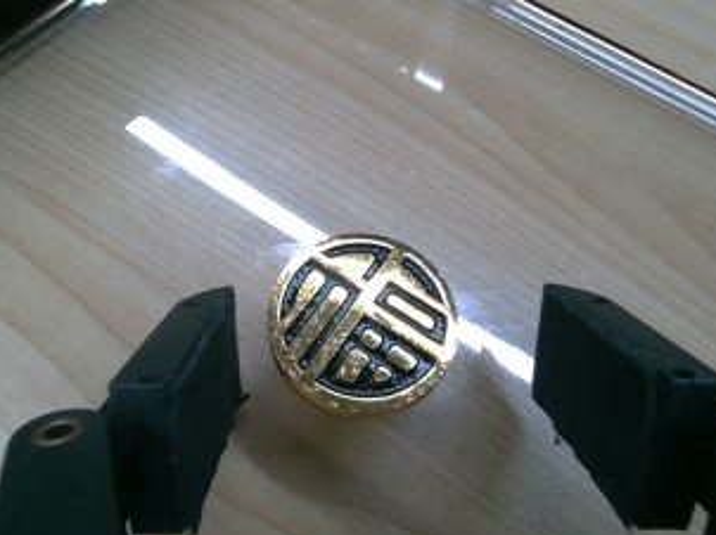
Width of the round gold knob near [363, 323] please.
4.0 cm

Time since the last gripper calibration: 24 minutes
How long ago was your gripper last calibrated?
My gripper was last calibrated 24 minutes ago.

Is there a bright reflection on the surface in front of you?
Yes, there is.

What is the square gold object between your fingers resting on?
The gold object is round, not square, and it rests on a light wood-grain surface.

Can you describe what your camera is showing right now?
I see a round gold and black object with a raised, character-like design resting on a glossy, light wood-grain surface. My two dark gripper fingers are on either side of it. A bright streak of light reflects off the surface, and a clear edge is visible at the top right.

